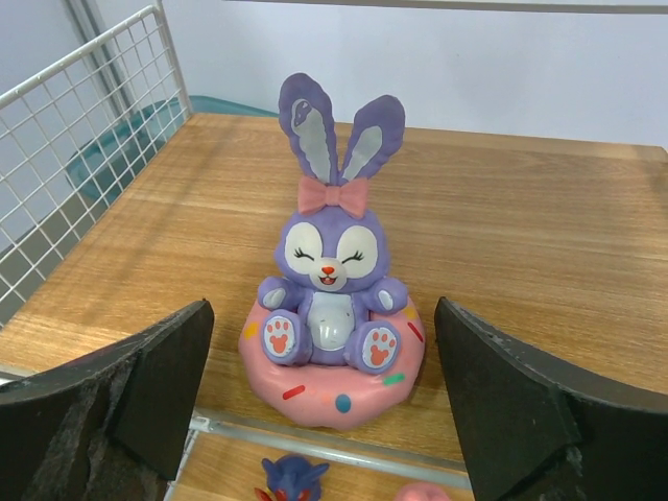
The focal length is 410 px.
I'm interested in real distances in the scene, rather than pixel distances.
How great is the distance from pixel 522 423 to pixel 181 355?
0.294 feet

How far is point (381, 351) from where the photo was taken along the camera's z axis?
118 mm

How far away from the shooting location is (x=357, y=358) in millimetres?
118

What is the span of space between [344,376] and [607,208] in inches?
6.39

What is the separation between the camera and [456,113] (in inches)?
21.29

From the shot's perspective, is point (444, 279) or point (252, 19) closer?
point (444, 279)

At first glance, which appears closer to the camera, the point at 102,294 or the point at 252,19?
the point at 102,294

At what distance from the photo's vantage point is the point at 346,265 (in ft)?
0.407

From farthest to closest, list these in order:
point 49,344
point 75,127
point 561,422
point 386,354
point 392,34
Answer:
point 75,127
point 392,34
point 49,344
point 386,354
point 561,422

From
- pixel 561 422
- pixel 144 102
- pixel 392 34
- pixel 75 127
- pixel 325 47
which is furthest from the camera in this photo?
pixel 144 102

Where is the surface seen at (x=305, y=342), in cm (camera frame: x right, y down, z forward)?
(-0.8, 2.6, 12.0)

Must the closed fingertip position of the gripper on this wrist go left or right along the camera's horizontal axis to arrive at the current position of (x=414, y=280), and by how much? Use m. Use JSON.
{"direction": "right", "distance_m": 0.038}

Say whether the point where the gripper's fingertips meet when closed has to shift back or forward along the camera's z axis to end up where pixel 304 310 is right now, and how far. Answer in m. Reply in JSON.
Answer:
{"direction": "back", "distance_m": 0.020}

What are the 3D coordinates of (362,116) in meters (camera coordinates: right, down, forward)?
(0.009, -0.042, 0.124)

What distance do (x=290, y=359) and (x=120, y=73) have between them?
73.8 centimetres

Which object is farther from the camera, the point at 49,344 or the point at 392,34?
the point at 392,34

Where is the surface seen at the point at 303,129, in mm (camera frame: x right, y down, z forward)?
(-9, -38, 125)

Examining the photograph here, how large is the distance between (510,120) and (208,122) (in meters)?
0.411

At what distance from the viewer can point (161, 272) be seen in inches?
7.16

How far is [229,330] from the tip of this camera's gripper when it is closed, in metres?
0.040

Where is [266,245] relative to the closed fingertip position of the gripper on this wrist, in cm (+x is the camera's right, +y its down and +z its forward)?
(-2.7, -2.4, 4.1)

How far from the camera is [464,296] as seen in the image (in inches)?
6.51

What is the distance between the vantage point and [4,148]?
56.5cm

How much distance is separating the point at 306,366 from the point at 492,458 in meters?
0.056

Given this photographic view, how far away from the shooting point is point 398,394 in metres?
0.121

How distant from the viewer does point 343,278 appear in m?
0.125

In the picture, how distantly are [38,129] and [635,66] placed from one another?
78.4cm
